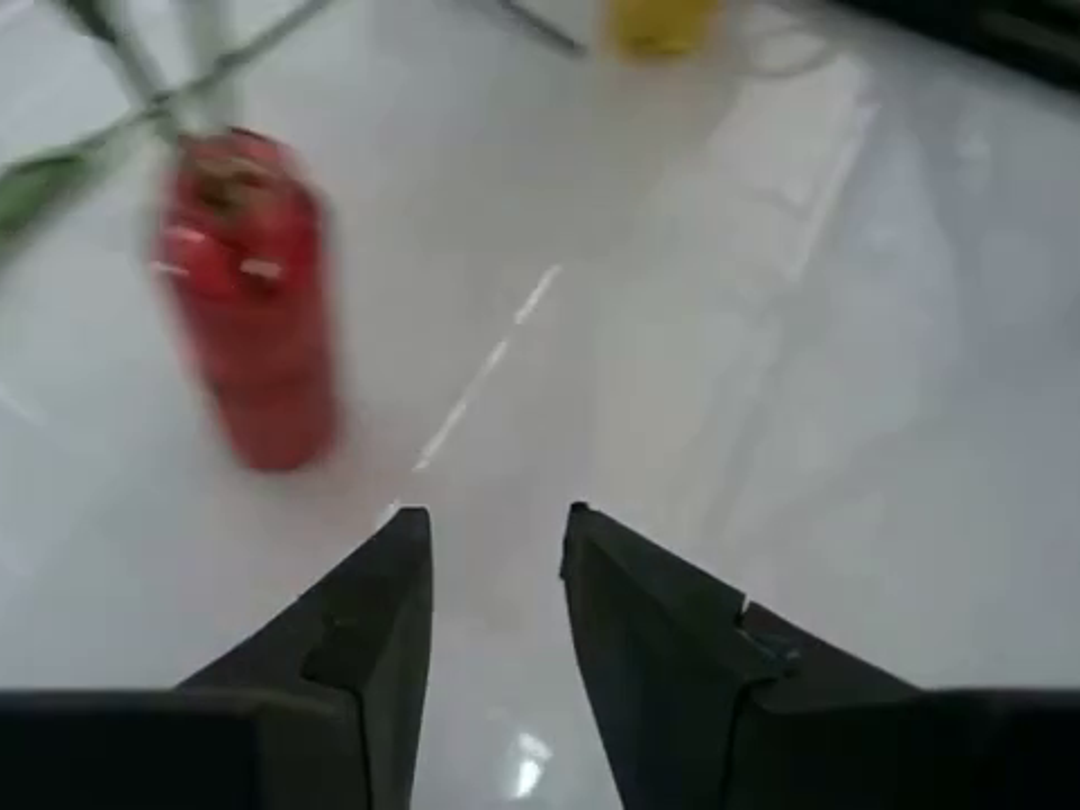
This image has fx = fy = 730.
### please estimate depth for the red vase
7.6 inches

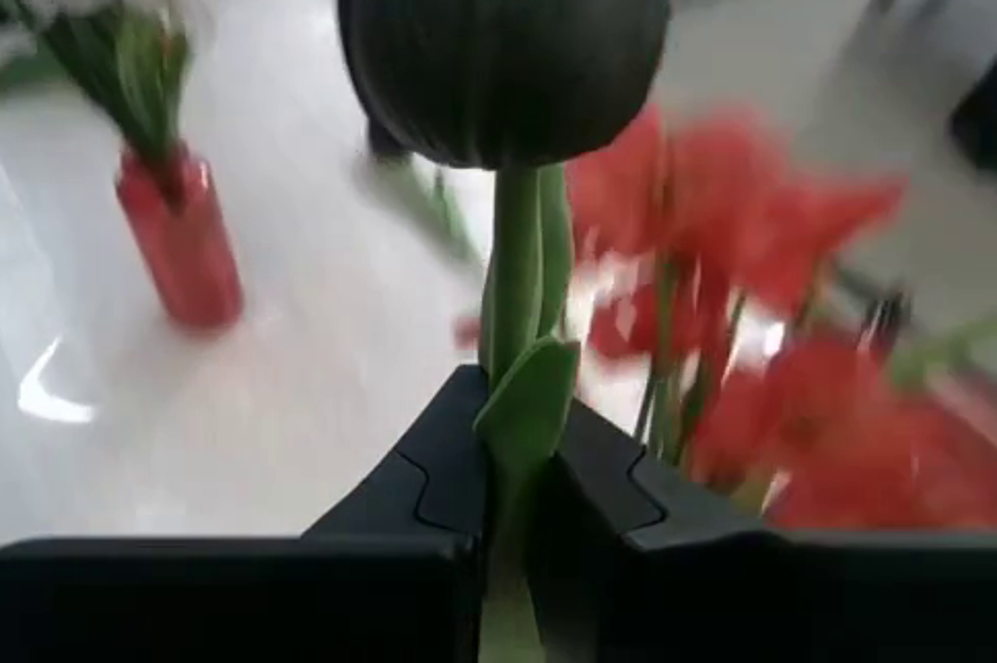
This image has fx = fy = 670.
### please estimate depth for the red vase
14.2 inches

